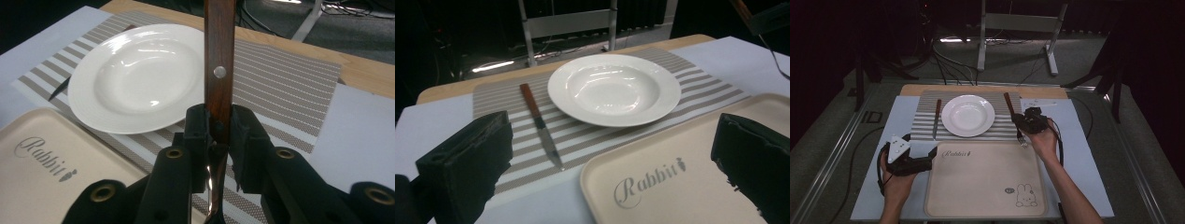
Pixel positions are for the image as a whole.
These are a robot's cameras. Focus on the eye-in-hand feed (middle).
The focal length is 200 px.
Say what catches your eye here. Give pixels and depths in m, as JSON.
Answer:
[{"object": "beige tray", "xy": [675, 186], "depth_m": 0.227}, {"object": "knife", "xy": [541, 126], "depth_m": 0.301}]

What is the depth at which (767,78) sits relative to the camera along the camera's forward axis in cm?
41.0

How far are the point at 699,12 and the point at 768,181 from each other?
1493mm

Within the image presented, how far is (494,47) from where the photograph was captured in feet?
5.323

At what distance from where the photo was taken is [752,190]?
2.78 inches

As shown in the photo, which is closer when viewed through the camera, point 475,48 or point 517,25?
point 475,48

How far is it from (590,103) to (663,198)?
18.1 cm

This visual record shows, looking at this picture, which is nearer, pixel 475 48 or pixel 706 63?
pixel 706 63

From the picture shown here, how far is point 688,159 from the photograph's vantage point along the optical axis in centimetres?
25.5

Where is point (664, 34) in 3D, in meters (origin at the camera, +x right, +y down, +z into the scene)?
(0.862, -0.931, 2.439)

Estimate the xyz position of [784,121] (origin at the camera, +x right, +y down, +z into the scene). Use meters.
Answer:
(0.294, 0.015, 0.309)

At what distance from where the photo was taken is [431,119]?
321 mm

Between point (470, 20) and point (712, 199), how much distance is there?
72.91 inches

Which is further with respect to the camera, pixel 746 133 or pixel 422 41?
pixel 422 41

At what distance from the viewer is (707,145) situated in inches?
10.75

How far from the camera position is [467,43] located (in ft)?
5.534

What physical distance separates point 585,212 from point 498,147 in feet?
0.526

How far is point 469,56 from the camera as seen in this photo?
176.6 cm
